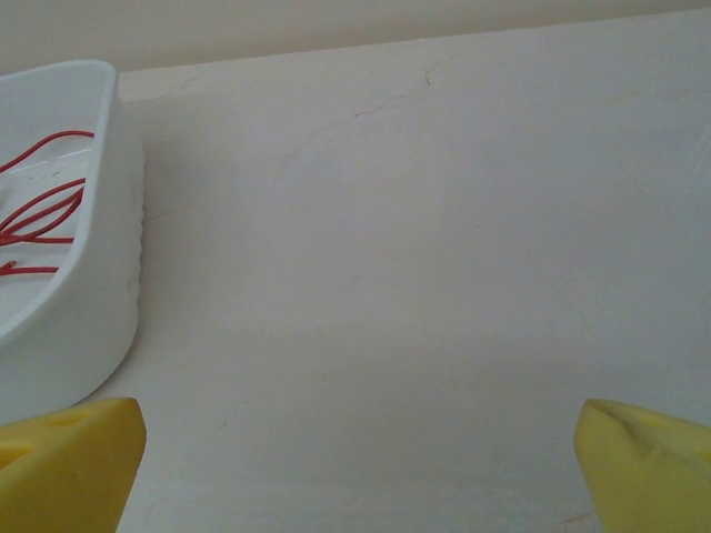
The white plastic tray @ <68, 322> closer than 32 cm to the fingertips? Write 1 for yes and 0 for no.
1
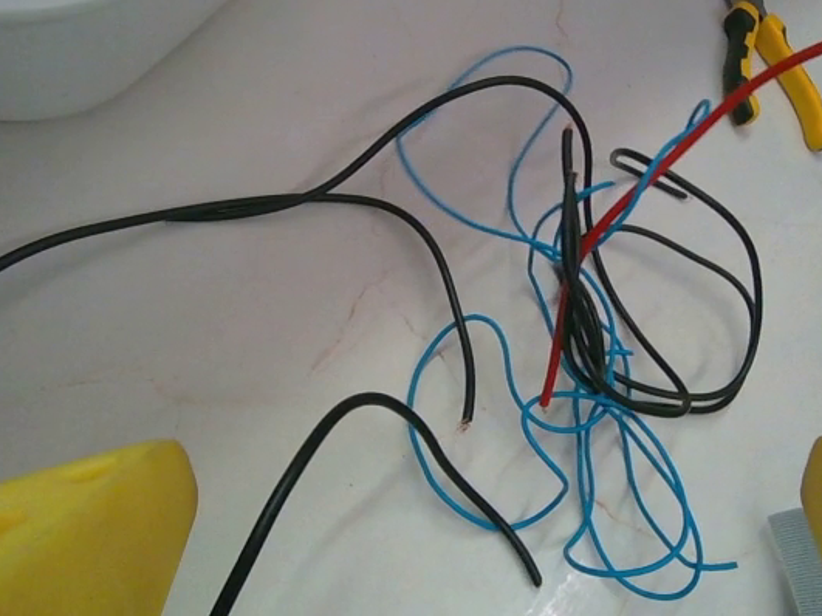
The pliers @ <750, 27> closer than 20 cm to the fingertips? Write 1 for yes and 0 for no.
0
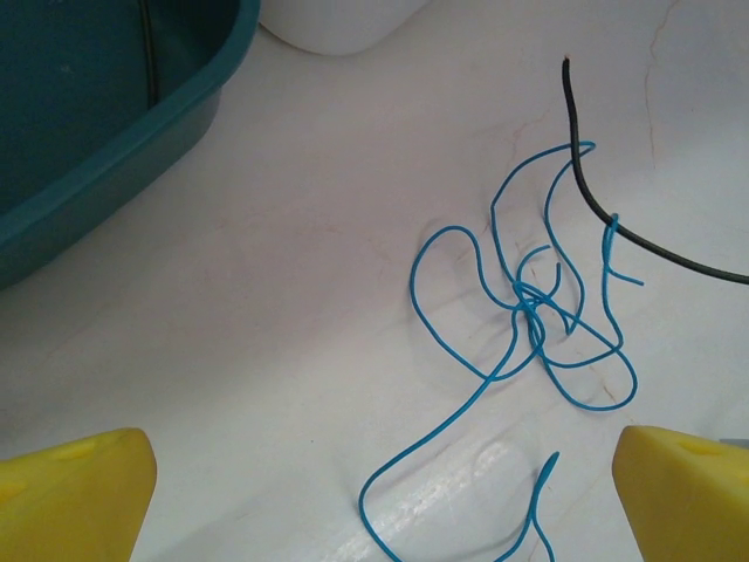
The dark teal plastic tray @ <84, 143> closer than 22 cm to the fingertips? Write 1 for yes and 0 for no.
1
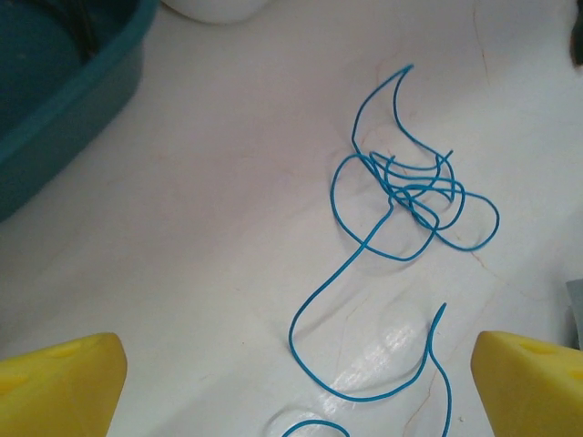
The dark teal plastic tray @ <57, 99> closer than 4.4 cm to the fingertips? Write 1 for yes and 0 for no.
0
